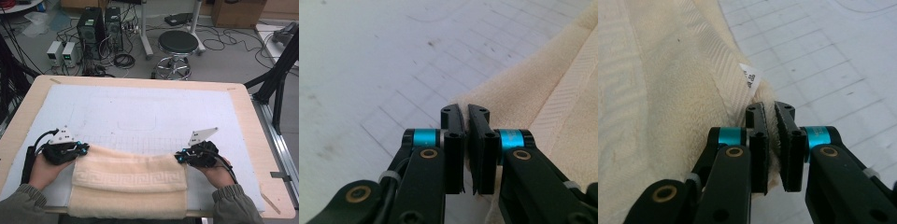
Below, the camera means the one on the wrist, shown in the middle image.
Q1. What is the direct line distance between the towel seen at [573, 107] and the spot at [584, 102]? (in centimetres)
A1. 1.2 centimetres.

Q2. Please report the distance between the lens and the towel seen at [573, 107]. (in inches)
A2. 5.7 inches.

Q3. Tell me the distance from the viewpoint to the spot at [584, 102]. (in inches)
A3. 5.9 inches.

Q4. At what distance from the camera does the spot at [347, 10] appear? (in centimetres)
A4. 22.6 centimetres.

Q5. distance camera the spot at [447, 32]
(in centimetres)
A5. 20.1 centimetres.

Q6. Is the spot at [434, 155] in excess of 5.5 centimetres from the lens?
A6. Yes.

